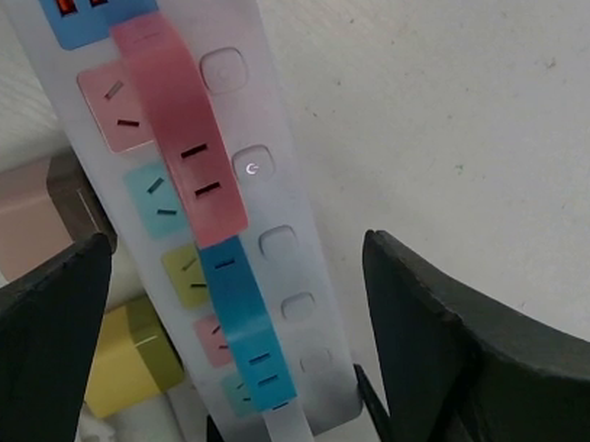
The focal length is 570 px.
Along the gripper's pointing direction, the yellow plug at <135, 363> lies ahead of the fingertips by 0.016 m.
Lining my fingers up with the yellow plug at <135, 363> takes a sideways move of 0.052 m to the left.
